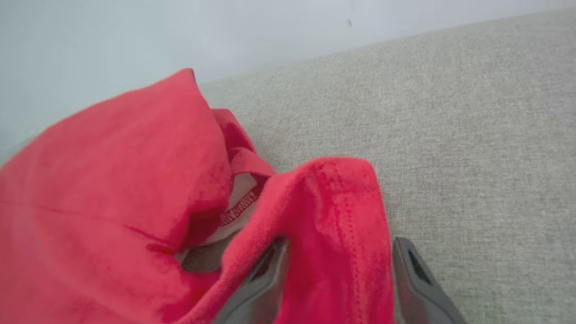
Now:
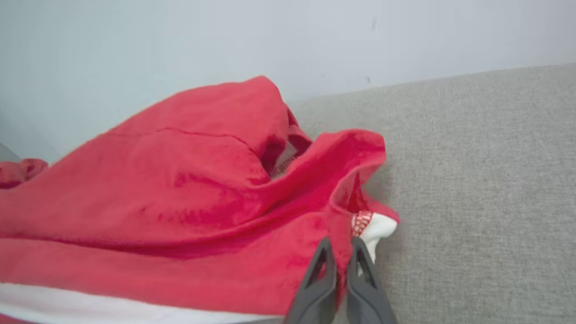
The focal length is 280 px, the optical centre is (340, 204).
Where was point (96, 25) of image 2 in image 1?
out of view
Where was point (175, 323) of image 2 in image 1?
out of view
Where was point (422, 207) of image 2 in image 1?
[453, 291]
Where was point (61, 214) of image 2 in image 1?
out of view
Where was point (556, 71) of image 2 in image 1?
out of view
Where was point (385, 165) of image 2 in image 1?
[389, 202]
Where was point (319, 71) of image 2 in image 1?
[285, 16]
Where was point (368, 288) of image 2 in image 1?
on the gripper
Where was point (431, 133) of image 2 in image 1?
[452, 139]
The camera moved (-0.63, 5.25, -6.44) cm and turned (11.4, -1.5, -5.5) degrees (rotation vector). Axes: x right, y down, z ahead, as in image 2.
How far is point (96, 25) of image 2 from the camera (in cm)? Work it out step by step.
In image 1: out of view, so can't triangulate
Depth ≈ 54.8 cm
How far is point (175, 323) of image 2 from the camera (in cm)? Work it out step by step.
In image 1: out of view, so can't triangulate
Depth ≈ 12.6 cm
